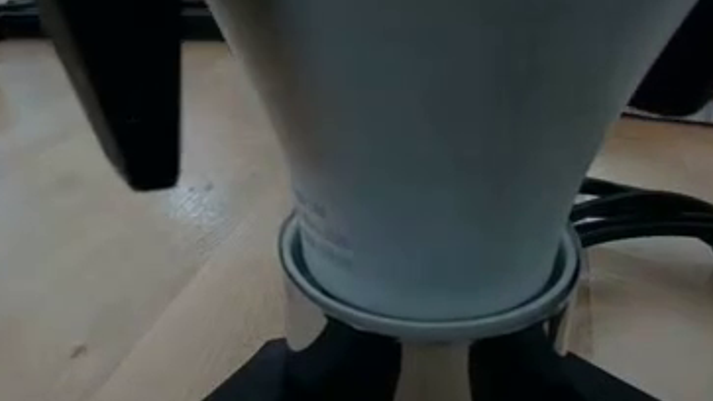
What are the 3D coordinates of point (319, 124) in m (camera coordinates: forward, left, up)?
(0.061, 0.004, 0.007)

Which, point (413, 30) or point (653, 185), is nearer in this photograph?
point (413, 30)

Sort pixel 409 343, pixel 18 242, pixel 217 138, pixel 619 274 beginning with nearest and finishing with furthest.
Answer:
pixel 409 343
pixel 619 274
pixel 18 242
pixel 217 138

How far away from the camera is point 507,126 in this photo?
57mm

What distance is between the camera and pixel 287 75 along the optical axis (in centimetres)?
5.8

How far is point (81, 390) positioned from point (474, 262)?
0.14m

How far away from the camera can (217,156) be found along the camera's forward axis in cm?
30.5

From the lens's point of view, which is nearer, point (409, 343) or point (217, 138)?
point (409, 343)

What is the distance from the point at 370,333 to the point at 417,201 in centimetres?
2.0

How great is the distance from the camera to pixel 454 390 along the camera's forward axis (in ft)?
0.26

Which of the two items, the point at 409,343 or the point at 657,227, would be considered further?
the point at 657,227

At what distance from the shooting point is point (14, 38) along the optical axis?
538 mm

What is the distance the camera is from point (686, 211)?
204 mm

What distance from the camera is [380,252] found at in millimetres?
70

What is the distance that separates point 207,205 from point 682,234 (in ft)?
0.57

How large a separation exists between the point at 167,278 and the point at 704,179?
0.712 feet

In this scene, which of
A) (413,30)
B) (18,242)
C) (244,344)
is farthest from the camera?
(18,242)

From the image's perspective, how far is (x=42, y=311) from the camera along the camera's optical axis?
0.664 feet

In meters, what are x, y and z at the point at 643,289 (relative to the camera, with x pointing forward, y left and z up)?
(0.200, -0.091, -0.029)

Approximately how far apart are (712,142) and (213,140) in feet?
0.78

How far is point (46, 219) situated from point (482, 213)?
23.7 cm

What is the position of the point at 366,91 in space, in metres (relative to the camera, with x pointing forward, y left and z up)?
(0.055, -0.001, 0.009)

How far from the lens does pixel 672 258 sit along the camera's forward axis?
21.5cm
